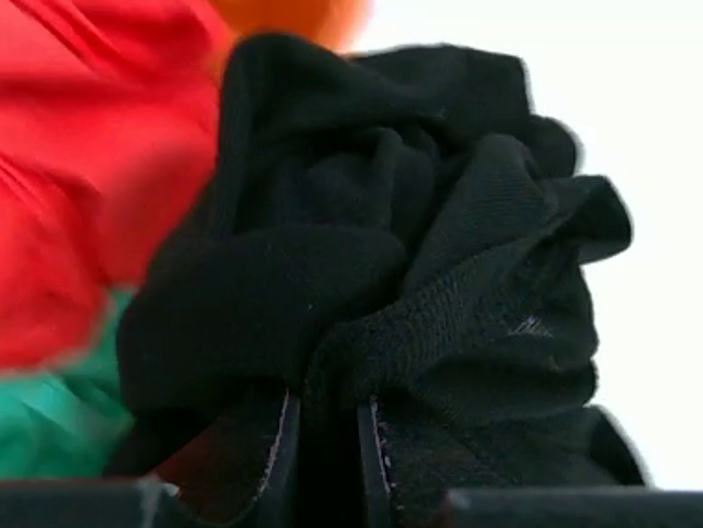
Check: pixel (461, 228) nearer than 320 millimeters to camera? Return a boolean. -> true
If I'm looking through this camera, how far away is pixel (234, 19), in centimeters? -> 40.9 centimeters
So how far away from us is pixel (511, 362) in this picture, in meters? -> 0.118 meters
